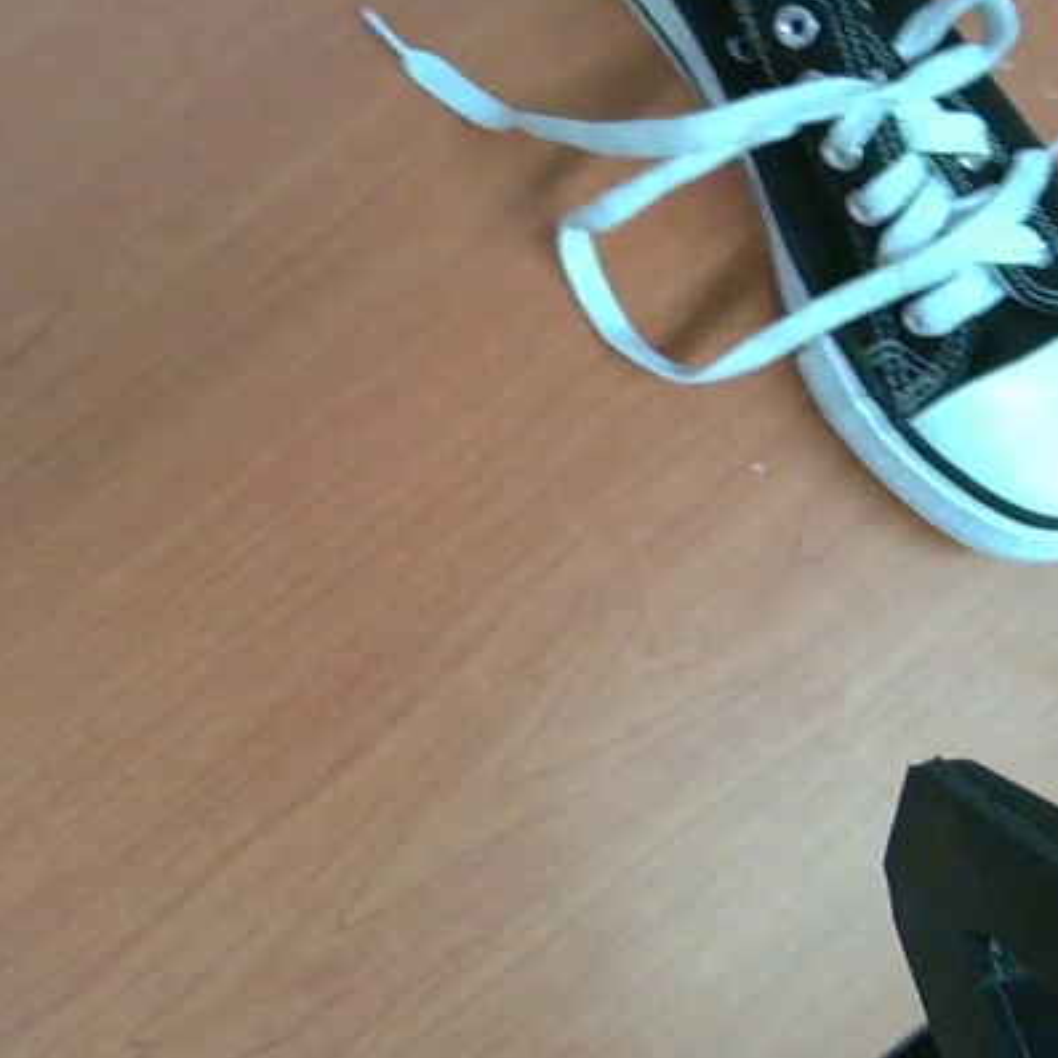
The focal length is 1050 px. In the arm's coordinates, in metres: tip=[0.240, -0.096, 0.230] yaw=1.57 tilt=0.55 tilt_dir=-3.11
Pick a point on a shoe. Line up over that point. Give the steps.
Shoe: at (966, 331)
Going straight down, the gripper lands at: (433, 643)
Gap right in the picture: about 0.139 m
Gap up in the picture: about 0.083 m
Picture right, in the arm's axes = (cos(yaw), sin(yaw)) = (cos(1.57), sin(1.57)) = (0.001, 1.000)
Picture up, in the arm's axes = (-sin(yaw), cos(yaw)) = (-1.000, 0.001)
Move = gap right * picture right + gap up * picture up = 0.139 * (0.001, 1.000) + 0.083 * (-1.000, 0.001) = (-0.083, 0.139) m
Target = tip + move = (0.240, -0.096) + (-0.083, 0.139) = (0.157, 0.043) m
Length of the move = sqrt((-0.083)^2 + 0.139^2) = 0.162 m
Already lined up (within 0.02 m)? 0.162 >= 0.02, so no
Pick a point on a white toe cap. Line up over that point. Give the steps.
White toe cap: at (1054, 433)
Going straight down, the gripper lands at: (433, 643)
Gap right in the picture: about 0.162 m
Gap up in the picture: about 0.057 m
Picture right, in the arm's axes = (cos(yaw), sin(yaw)) = (cos(1.57), sin(1.57)) = (0.001, 1.000)
Picture up, in the arm's axes = (-sin(yaw), cos(yaw)) = (-1.000, 0.001)
Move = gap right * picture right + gap up * picture up = 0.162 * (0.001, 1.000) + 0.057 * (-1.000, 0.001) = (-0.057, 0.162) m
Target = tip + move = (0.240, -0.096) + (-0.057, 0.162) = (0.183, 0.066) m
Length of the move = sqrt((-0.057)^2 + 0.162^2) = 0.172 m
Already lined up (within 0.02 m)? 0.172 >= 0.02, so no
